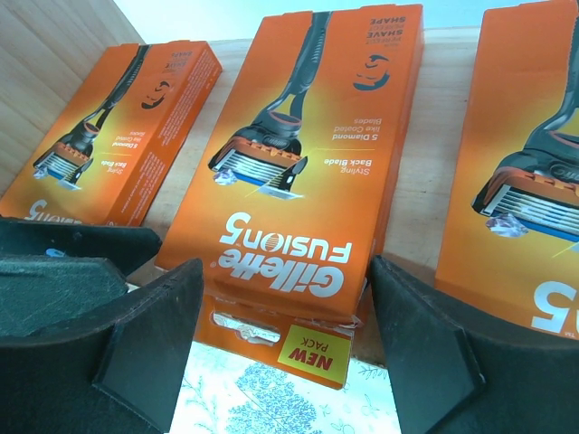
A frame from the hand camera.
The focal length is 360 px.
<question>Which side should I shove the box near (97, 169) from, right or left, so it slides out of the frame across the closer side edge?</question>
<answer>right</answer>
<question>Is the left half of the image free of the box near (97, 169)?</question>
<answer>no</answer>
